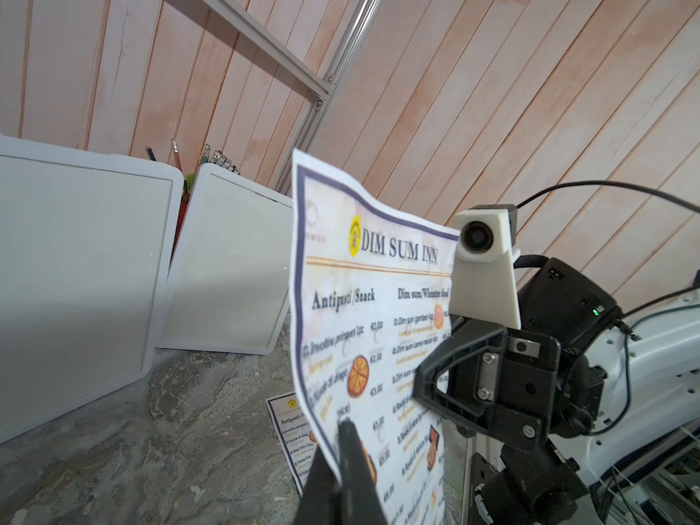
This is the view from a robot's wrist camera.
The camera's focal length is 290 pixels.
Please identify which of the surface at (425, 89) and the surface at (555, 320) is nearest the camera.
the surface at (555, 320)
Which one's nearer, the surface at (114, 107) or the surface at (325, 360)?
the surface at (325, 360)
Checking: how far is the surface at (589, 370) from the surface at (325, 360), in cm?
25.7 cm
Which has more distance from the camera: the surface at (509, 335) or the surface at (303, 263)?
the surface at (509, 335)
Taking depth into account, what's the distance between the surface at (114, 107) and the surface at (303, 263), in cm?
58.1 cm
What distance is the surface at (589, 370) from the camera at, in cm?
23.8 cm
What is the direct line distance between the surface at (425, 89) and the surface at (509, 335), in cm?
68.4 cm
